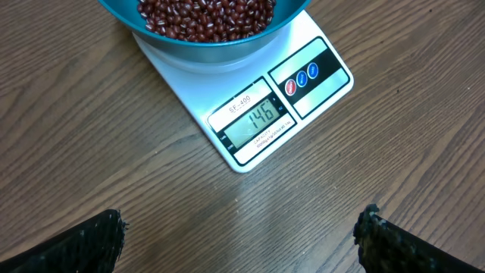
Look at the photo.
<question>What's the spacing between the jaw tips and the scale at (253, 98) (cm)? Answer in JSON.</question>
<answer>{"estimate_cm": 14.8}</answer>
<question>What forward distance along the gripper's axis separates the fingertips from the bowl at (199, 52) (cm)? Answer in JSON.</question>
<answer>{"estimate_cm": 9.3}</answer>
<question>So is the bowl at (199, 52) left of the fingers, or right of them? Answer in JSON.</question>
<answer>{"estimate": "left"}</answer>
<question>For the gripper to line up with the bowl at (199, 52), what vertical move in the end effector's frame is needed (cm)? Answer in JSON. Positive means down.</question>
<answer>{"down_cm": -5.2}</answer>
